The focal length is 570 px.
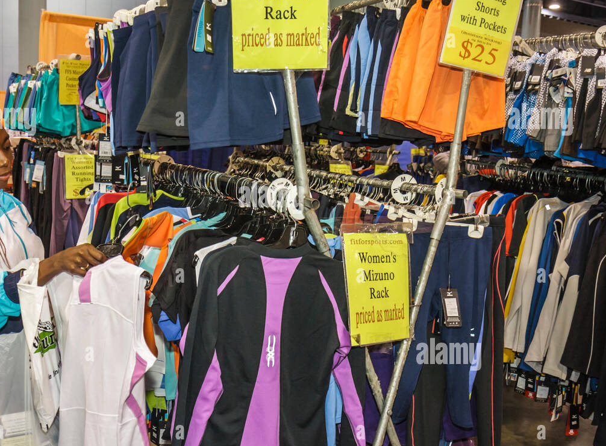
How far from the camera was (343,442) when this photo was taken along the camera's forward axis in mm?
1969

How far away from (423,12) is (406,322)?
4.64ft

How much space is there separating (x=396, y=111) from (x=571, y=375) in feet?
5.93

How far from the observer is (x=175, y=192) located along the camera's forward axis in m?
3.05

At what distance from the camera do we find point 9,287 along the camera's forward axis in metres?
1.81

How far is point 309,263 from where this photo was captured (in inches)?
72.6

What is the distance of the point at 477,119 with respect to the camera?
2.48 m

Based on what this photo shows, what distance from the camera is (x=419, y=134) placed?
271 centimetres

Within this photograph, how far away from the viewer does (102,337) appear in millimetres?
1781

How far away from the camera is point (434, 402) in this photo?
2.16 m

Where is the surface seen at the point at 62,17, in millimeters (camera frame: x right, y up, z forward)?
(-2958, 2530, 6810)

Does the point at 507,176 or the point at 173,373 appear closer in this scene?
the point at 173,373

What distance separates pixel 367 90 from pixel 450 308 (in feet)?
3.67

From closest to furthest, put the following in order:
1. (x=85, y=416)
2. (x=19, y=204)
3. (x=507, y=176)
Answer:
(x=85, y=416) → (x=19, y=204) → (x=507, y=176)

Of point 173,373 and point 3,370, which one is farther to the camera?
point 173,373

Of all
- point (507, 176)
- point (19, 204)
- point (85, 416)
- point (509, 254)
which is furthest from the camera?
point (507, 176)

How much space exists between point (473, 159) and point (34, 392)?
11.7ft

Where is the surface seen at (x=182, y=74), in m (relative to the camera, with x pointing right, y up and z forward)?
(-0.43, 0.53, 1.98)

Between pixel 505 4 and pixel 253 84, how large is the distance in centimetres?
92

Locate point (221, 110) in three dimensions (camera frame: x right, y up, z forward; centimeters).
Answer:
(-29, 40, 200)

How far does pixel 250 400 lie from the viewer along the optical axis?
1.79m

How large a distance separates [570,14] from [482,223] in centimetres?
1767

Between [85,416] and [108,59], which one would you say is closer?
[85,416]
